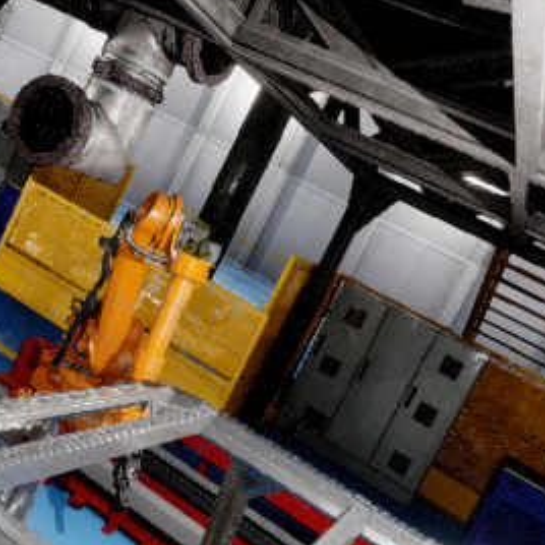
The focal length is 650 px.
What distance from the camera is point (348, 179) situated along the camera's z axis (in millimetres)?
24510

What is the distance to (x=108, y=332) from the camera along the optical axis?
4.71 meters

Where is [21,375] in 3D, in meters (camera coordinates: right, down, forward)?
(-2.06, 0.87, 5.50)

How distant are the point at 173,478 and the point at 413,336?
160 inches

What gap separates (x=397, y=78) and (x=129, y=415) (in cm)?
266

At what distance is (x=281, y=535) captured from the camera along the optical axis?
500 centimetres

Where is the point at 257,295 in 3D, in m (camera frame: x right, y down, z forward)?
(-0.41, 0.79, 20.46)

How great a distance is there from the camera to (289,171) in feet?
82.9

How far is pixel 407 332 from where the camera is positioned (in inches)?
327

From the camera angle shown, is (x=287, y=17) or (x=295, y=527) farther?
(x=295, y=527)

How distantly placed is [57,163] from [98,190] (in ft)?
20.4

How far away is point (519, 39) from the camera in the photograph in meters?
1.92

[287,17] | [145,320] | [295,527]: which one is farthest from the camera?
[145,320]

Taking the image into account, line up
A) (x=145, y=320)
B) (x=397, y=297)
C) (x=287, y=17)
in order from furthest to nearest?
(x=397, y=297) > (x=145, y=320) > (x=287, y=17)

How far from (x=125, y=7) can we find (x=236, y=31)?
3.20 ft

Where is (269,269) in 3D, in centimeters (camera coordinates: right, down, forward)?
(-3, -5, 2534)

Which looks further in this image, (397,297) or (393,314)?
(397,297)

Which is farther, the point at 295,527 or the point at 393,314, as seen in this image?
the point at 393,314

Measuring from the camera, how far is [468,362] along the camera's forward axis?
7986mm

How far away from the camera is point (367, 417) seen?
8389 mm

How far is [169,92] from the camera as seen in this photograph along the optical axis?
27.7 metres

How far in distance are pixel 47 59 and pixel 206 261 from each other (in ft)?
95.3

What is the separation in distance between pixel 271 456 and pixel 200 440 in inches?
131
